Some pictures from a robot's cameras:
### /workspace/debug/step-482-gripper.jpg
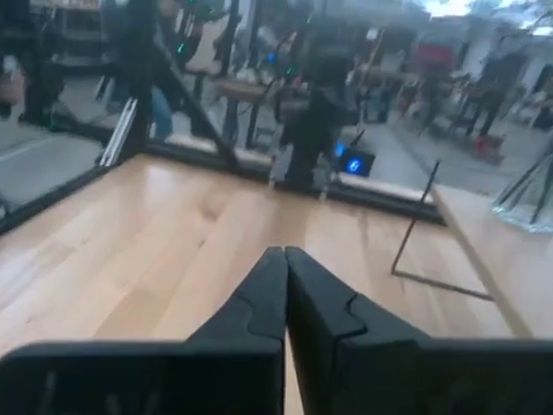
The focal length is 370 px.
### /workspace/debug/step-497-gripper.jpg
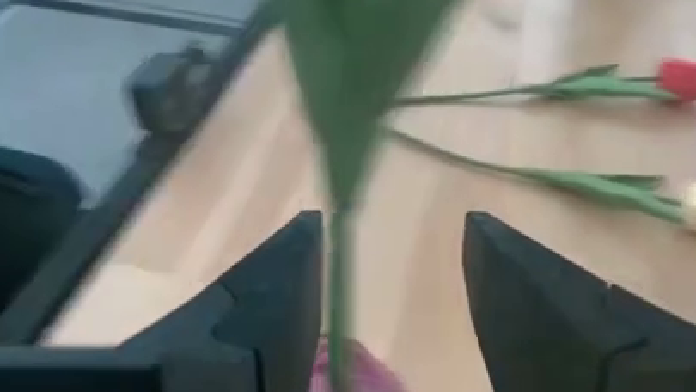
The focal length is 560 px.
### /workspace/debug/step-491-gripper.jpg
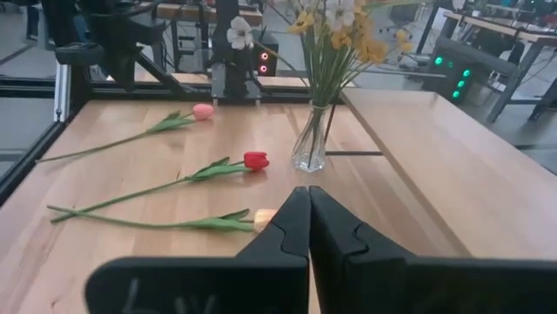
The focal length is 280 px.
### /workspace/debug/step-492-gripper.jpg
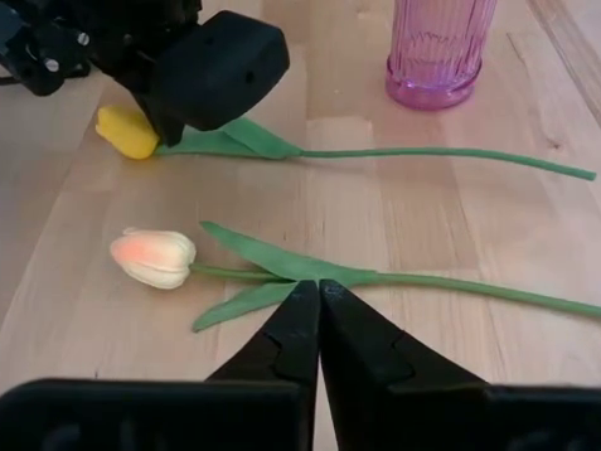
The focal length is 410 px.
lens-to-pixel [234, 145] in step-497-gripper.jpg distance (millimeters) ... 421
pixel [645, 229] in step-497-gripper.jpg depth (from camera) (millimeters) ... 365
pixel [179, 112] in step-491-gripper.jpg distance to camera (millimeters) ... 651
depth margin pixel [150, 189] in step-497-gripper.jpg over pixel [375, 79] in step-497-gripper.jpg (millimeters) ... 278
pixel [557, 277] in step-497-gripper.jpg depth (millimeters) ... 77
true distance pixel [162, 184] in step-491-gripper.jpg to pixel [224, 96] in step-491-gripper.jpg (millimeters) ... 317
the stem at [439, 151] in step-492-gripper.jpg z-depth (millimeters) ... 279
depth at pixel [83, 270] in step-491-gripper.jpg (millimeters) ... 327
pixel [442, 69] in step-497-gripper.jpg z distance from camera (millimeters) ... 483
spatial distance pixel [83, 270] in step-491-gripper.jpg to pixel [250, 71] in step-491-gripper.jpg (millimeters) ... 534
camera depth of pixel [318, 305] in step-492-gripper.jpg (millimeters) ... 88
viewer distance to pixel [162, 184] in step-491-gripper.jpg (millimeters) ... 457
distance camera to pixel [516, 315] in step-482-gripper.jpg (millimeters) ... 262
